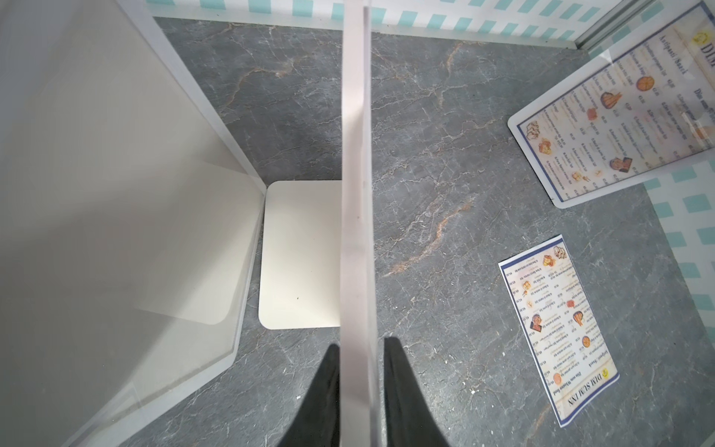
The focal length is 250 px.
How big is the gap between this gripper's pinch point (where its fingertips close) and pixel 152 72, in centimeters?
13.3

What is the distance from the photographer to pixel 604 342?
0.383 m

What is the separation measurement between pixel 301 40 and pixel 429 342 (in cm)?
40.4

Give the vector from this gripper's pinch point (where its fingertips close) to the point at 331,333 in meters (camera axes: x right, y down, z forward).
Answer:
(-0.032, 0.067, 0.173)

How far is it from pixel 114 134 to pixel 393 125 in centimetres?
31.5

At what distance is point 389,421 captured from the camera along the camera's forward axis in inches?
2.73

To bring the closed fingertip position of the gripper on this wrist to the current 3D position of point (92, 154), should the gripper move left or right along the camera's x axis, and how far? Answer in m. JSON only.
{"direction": "left", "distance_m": 0.085}

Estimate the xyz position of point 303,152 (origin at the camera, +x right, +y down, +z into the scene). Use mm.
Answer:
(-70, -75, 306)

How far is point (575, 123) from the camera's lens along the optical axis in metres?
0.365

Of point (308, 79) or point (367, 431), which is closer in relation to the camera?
point (367, 431)

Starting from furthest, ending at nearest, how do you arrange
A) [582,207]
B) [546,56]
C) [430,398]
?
[546,56], [582,207], [430,398]

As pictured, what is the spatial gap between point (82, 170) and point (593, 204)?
630 mm

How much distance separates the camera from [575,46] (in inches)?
23.28

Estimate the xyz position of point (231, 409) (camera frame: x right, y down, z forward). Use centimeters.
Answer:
(-11.8, 16.5, 22.9)

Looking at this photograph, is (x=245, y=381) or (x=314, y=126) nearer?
(x=245, y=381)

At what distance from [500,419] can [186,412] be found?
342 millimetres

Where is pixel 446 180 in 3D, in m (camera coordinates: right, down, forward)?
(0.124, -0.049, 0.363)

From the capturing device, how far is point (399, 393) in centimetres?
6.8

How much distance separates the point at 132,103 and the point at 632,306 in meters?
0.661

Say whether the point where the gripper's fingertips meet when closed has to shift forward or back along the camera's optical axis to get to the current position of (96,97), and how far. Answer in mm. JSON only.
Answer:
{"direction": "back", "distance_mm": 17}

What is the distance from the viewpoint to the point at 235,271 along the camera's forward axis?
0.214m

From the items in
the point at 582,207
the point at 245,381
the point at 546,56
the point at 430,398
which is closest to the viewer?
the point at 245,381

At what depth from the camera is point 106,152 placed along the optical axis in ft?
0.275

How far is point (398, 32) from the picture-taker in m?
0.430

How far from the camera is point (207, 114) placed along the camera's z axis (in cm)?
14.3

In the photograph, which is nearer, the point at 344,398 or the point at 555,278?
the point at 344,398

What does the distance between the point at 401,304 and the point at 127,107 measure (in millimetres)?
283
